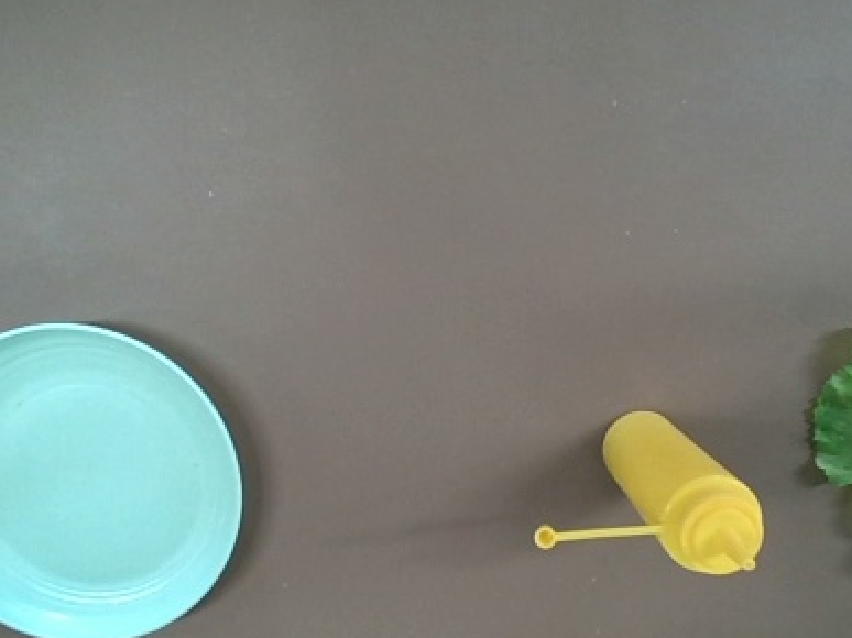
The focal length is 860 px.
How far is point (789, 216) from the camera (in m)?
0.501
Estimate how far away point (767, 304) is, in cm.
51.2
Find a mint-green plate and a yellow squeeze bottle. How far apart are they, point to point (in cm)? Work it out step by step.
Mint-green plate: at (73, 478), depth ≈ 52.1 cm
Yellow squeeze bottle: at (698, 511), depth ≈ 38.3 cm
Offset in the image plane ≈ 34.2 cm
Depth offset = 52.1 - 38.3 = 13.8 cm
Total distance = sqrt(offset in the image plane^2 + depth offset^2) = sqrt(34.2^2 + 13.8^2) = 36.9 cm
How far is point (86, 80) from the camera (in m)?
0.479
